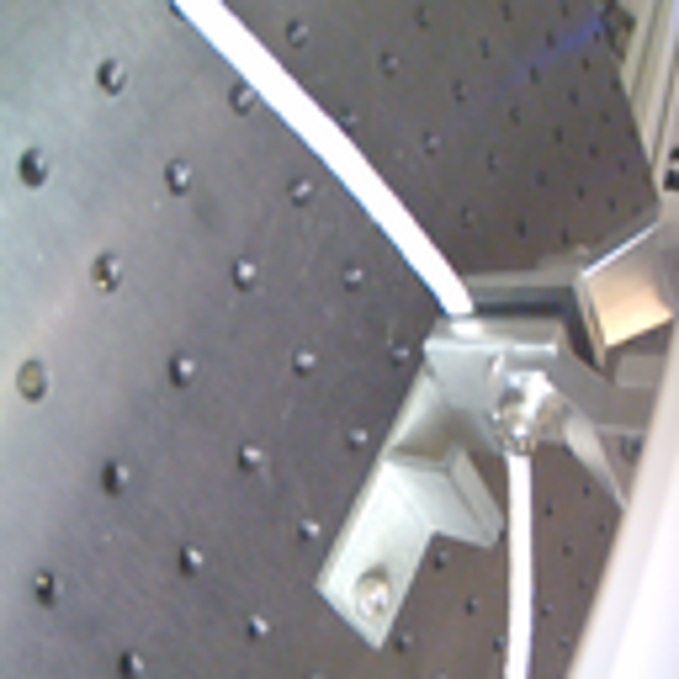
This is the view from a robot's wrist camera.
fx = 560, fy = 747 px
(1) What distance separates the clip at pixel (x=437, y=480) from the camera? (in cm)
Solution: approx. 14.8 cm
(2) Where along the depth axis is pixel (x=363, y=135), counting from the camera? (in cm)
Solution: approx. 16.3 cm
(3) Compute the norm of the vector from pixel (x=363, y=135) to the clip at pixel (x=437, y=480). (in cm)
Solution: approx. 7.9 cm
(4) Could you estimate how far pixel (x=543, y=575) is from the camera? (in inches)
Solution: approx. 8.7 in
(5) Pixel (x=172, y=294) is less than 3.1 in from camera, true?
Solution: no
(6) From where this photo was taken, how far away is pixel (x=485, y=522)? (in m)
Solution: approx. 0.152 m
